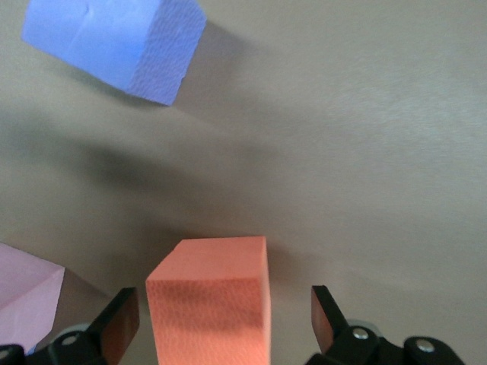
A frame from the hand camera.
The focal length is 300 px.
Counting the pink block at x=31, y=280 and the orange block at x=208, y=296, how many lie further right in the image than the orange block at x=208, y=296: one or none?
A: none
B: one
Answer: A
Sweeping across the picture rightward, which of the pink block at x=31, y=280 or the light blue block at x=135, y=45 gets touched first?
A: the pink block
B: the light blue block
Answer: A
With equal real widths, which would appear narrower in the image: the pink block at x=31, y=280 or the light blue block at x=135, y=45?
A: the light blue block
B: the pink block
Answer: B
Which half of the frame is the better place to drop a tool that must not touch the light blue block at x=135, y=45, left or right?
A: left
B: right
Answer: B
If something moved straight from the lens to each object at the same pace, which trip, to the light blue block at x=135, y=45 or the pink block at x=31, y=280, would be quicker?
A: the pink block
B: the light blue block
Answer: B
